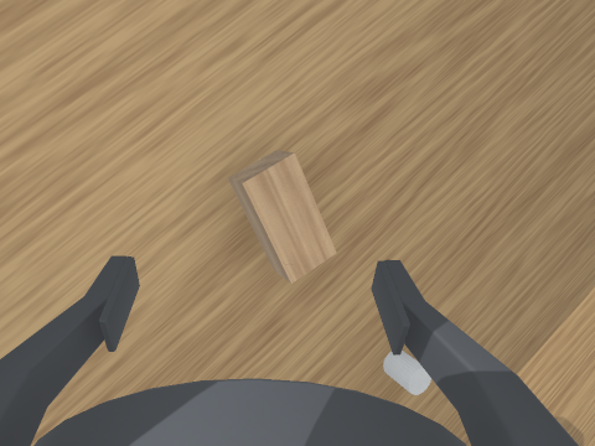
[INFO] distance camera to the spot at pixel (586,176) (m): 0.344
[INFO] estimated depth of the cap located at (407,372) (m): 0.264
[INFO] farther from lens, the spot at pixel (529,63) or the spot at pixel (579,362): spot at pixel (579,362)
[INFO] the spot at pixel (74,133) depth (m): 0.161
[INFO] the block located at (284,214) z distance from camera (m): 0.194
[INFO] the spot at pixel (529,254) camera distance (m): 0.332
